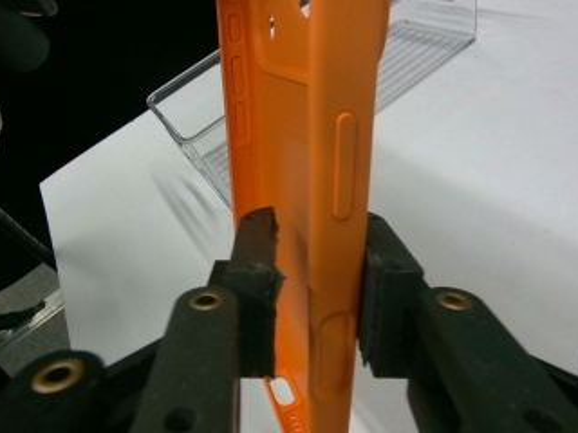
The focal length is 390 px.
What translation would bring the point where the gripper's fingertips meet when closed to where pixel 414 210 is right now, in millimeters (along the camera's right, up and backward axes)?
(70, 10, -126)

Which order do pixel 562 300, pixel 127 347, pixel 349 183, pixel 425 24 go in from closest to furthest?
1. pixel 349 183
2. pixel 562 300
3. pixel 127 347
4. pixel 425 24

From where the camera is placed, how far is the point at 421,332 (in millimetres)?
69

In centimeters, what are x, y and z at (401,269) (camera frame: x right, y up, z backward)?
(2.1, -1.0, -7.4)

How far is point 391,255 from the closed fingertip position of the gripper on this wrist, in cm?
3.7

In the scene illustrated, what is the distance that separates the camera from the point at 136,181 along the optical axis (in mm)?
371

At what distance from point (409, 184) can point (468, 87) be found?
0.334 ft

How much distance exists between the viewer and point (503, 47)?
310 mm

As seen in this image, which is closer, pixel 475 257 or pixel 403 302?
pixel 403 302

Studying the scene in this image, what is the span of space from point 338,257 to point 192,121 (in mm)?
269

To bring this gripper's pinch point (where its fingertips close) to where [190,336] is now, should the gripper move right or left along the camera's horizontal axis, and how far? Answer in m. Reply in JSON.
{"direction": "left", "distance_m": 0.020}

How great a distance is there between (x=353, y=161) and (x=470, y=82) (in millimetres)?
275

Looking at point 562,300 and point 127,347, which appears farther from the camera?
point 127,347

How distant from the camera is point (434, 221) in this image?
230 mm

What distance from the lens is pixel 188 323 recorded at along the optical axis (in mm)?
62

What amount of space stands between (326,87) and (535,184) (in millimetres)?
206

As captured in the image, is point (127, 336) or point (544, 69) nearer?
point (127, 336)

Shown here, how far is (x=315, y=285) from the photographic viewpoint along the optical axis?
0.078 m

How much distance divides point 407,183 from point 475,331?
0.658 feet

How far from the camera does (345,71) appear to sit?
62 mm

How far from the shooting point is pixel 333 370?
0.278 ft

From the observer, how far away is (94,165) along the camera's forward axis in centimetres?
42.0

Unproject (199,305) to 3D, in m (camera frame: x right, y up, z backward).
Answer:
(-0.016, -0.016, -0.069)

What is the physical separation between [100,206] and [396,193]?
27.0 centimetres

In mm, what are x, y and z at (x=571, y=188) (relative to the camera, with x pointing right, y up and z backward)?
(151, 15, -213)

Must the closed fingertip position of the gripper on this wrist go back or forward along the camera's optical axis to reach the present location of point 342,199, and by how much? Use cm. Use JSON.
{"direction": "back", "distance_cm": 4.1}

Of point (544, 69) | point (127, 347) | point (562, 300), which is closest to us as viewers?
point (562, 300)
